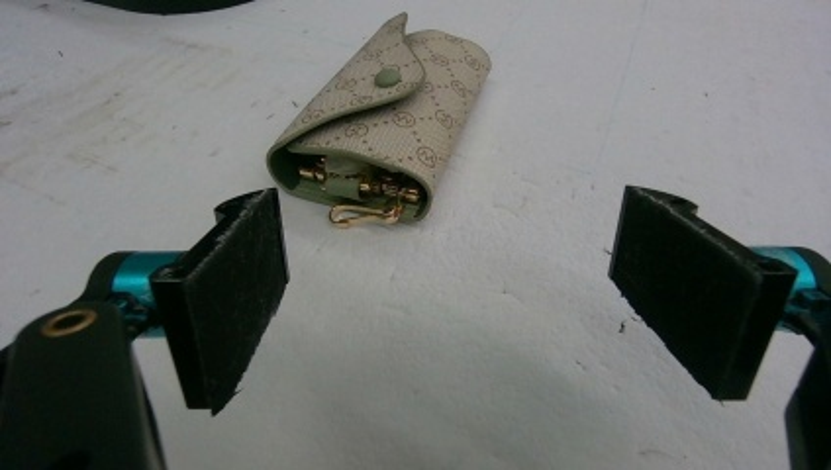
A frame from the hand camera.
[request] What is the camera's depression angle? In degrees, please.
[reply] 50
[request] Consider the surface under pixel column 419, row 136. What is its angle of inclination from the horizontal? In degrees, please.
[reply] 24
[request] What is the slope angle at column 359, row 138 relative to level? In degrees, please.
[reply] 4
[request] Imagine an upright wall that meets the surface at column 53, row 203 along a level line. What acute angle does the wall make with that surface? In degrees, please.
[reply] 90
